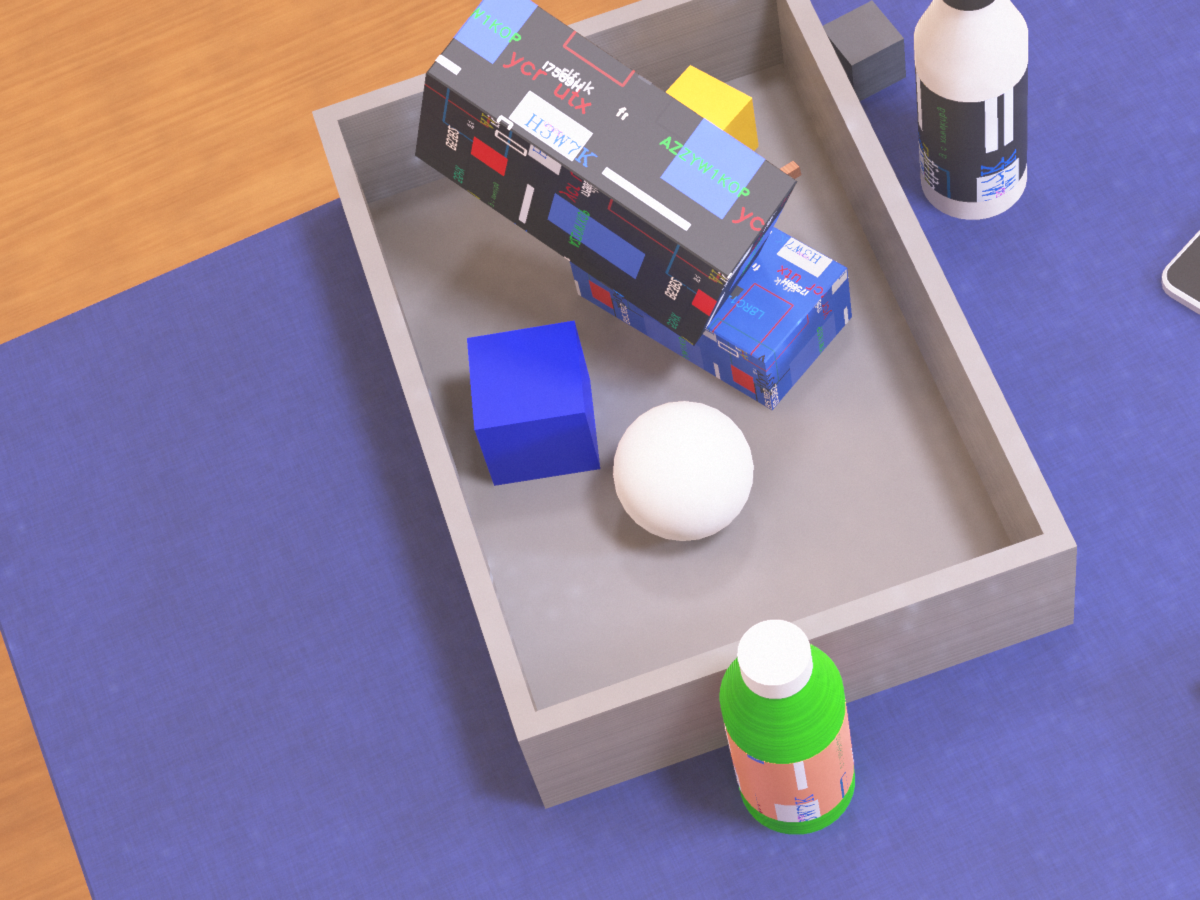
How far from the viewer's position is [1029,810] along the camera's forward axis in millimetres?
1120

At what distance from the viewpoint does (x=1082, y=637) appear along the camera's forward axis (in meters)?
1.160

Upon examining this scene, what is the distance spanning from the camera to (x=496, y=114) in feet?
3.722

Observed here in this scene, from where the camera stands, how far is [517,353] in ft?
3.995

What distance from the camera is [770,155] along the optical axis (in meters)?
1.326

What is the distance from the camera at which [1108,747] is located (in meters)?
1.130

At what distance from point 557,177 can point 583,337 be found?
15.1 cm

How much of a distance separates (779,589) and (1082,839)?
18.6 centimetres

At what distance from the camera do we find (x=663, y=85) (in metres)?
1.342

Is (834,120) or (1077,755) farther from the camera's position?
(834,120)

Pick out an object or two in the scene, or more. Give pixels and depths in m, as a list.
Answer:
- box [598, 163]: 1.134 m
- bottle [788, 730]: 1.046 m

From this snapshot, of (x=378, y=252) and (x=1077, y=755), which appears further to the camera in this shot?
(x=378, y=252)

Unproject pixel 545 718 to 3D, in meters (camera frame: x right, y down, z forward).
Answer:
(-0.024, 0.117, 1.094)

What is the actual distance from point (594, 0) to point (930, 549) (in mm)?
1190

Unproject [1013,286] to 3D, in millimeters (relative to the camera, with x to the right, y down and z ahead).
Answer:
(209, -83, 1265)

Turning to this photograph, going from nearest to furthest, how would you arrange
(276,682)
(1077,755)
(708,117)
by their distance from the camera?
(1077,755) < (276,682) < (708,117)

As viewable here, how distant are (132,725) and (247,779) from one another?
0.221 feet

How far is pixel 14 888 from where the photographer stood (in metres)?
1.900
